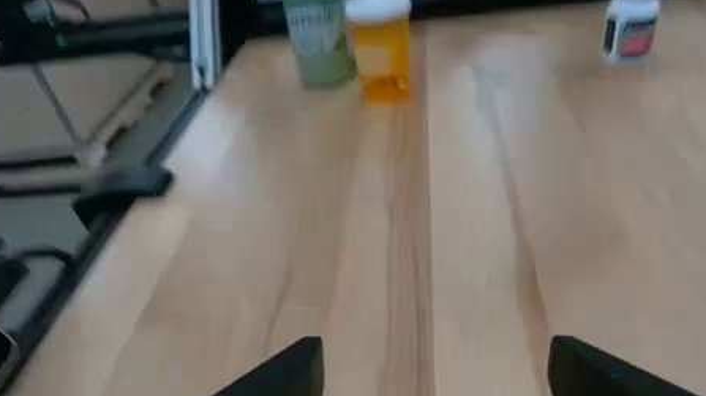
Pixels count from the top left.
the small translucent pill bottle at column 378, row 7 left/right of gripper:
left
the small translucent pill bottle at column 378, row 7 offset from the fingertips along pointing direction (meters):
0.280
